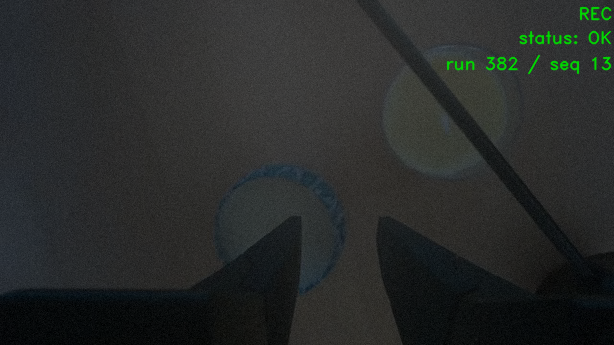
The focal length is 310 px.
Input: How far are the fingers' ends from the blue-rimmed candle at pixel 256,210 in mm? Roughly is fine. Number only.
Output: 46
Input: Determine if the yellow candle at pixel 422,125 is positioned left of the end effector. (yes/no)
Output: No.
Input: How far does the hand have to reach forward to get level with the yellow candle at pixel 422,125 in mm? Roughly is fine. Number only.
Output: 21
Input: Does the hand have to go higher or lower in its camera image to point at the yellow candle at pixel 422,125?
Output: up
